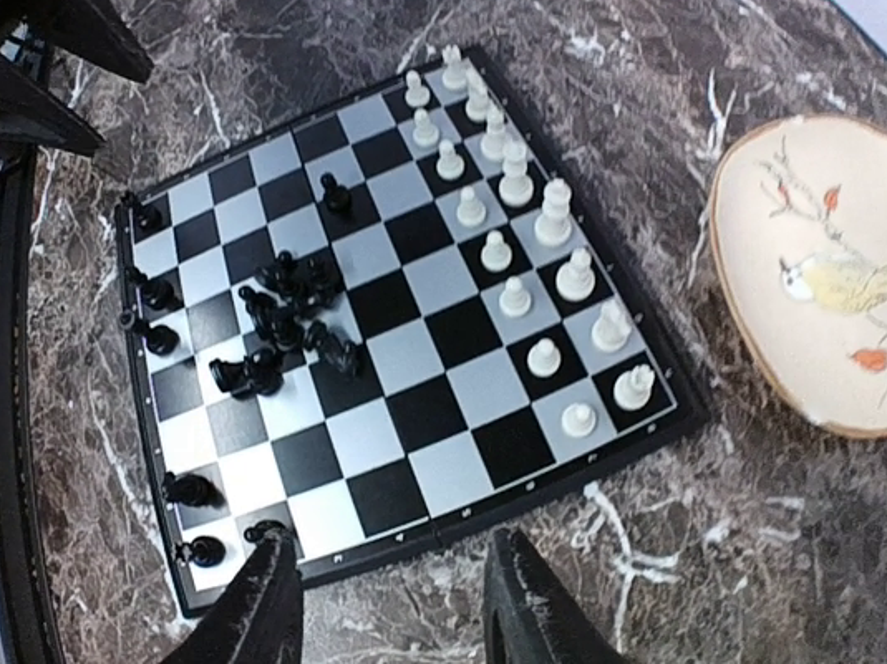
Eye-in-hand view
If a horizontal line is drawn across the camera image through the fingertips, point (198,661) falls below it.
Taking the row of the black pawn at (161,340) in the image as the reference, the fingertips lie below it.
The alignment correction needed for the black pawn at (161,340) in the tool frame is 13.4 cm to the left and 8.4 cm down.
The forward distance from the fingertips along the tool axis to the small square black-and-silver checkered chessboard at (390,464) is 13.3 cm.
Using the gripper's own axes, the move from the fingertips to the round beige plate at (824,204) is 25.8 cm to the right, 0.5 cm up and 19.9 cm forward.
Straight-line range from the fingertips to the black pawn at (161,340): 25.3 cm.
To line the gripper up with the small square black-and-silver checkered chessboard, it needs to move 0.1 cm to the left.
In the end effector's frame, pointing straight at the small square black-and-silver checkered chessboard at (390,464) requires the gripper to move down.
